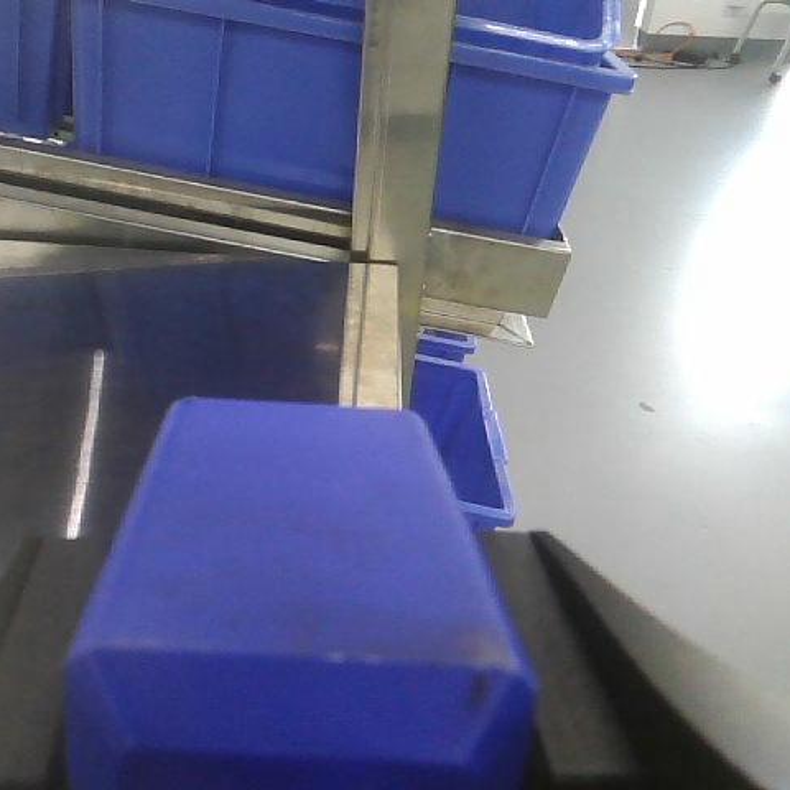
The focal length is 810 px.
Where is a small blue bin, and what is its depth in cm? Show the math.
Pixel: (295, 626)
Endpoints: (92, 594), (496, 594)
Size in the image = 496 − 92 = 404 px
Real size ≈ 3.9 cm
Depth = focal length × real size ÷ size in the image = 810 × 3.9 ÷ 404 = 7.8 cm
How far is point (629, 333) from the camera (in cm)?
206.4
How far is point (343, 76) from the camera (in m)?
0.68
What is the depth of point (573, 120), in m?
0.68
